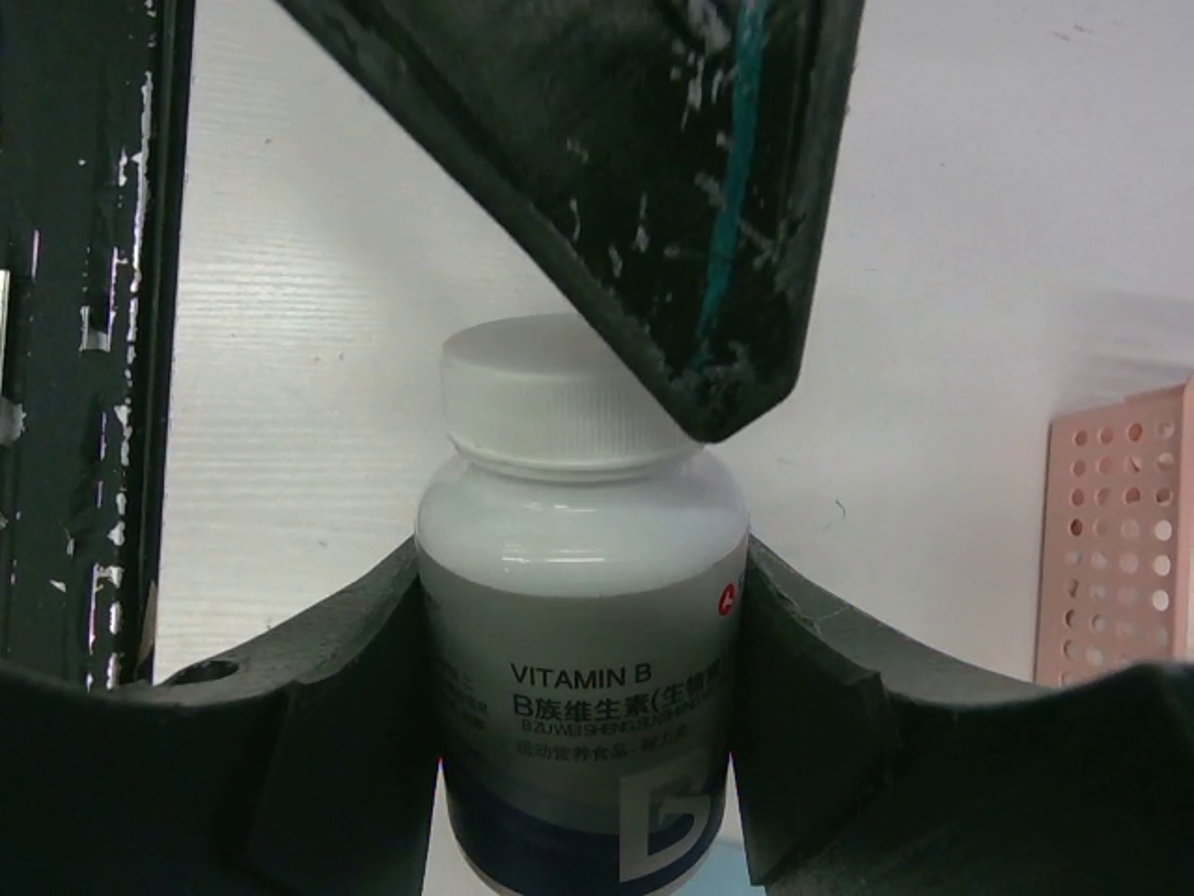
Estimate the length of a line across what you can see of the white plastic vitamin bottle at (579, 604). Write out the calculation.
Actual span ≈ 4.3 cm
Opposite edges: (428, 604), (737, 604)
Span in the image = 737 - 428 = 309 px
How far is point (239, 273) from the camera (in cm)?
31.0
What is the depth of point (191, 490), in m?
0.300
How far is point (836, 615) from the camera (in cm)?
9.5
